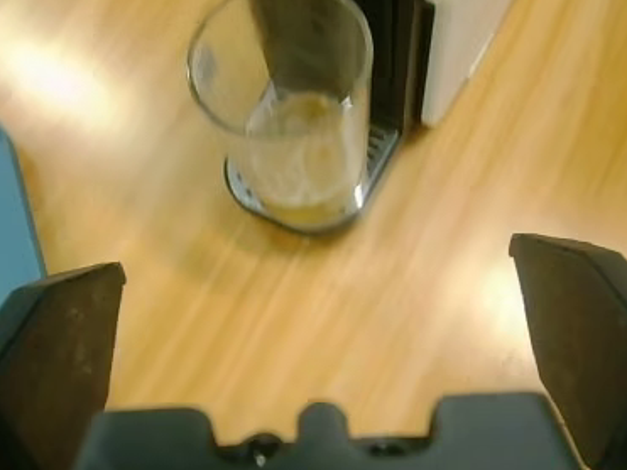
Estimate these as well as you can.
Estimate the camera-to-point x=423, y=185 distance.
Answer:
29.6 centimetres
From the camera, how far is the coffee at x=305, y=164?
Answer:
22.1 centimetres
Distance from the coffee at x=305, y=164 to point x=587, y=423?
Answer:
15.8 centimetres
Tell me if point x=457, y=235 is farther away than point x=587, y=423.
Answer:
yes
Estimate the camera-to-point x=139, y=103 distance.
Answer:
34.2 centimetres
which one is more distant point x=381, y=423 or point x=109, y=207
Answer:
point x=109, y=207
